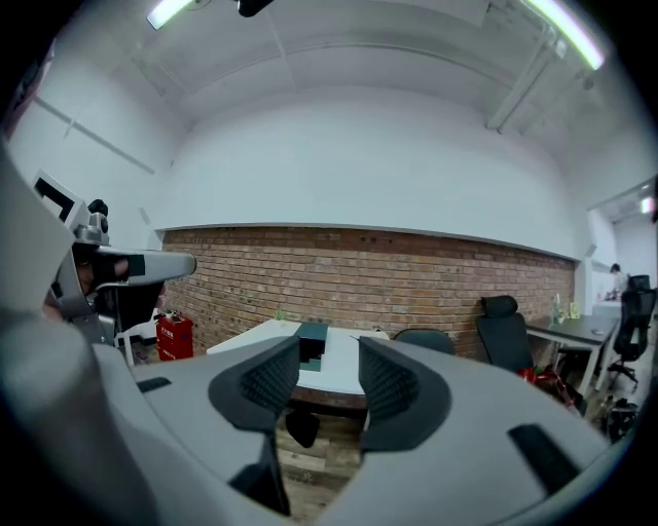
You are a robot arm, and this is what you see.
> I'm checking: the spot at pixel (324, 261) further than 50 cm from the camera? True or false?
True
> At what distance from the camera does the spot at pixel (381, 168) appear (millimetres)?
Depth: 937 mm.
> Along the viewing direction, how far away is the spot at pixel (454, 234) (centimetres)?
Looks like 84 cm.
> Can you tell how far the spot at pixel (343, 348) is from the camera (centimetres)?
It's roughly 68 cm from the lens.
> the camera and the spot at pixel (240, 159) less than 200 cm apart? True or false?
True
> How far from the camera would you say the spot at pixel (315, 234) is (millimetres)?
Maybe 1088 mm.
